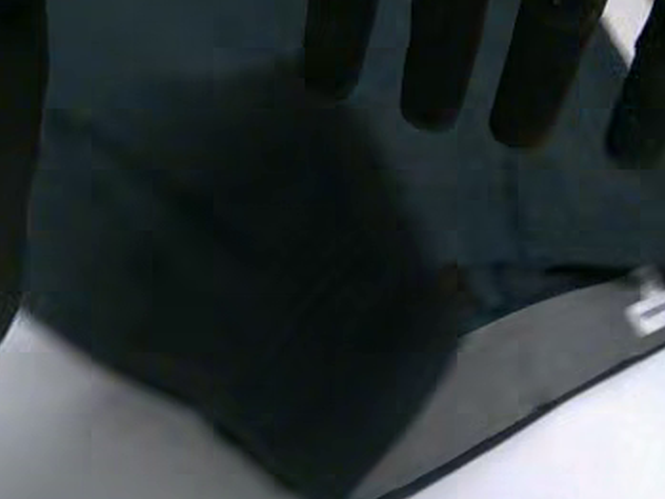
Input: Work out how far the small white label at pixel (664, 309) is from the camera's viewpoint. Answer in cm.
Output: 39.5 cm or so.
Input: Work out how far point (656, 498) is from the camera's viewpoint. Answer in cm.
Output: 31.5 cm or so.
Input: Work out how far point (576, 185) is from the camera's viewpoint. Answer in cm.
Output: 40.9 cm or so.
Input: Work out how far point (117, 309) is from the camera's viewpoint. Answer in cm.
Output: 21.9 cm or so.
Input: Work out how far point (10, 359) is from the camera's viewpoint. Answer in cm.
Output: 19.5 cm or so.
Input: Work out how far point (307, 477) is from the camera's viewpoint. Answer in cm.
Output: 21.9 cm or so.
